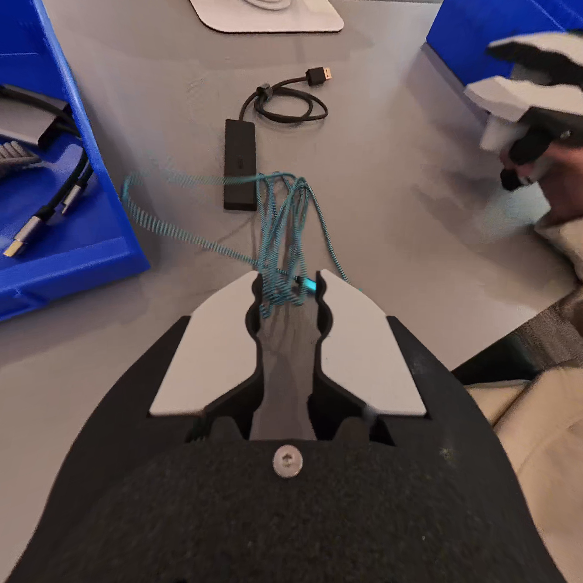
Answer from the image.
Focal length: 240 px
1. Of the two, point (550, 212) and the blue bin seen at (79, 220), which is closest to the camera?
Closer: the blue bin seen at (79, 220)
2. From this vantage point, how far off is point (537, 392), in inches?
Roughly 12.3 in.
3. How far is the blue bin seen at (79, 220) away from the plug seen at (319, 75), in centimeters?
About 32.6 cm apart.
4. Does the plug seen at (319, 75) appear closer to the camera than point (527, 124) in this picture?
no
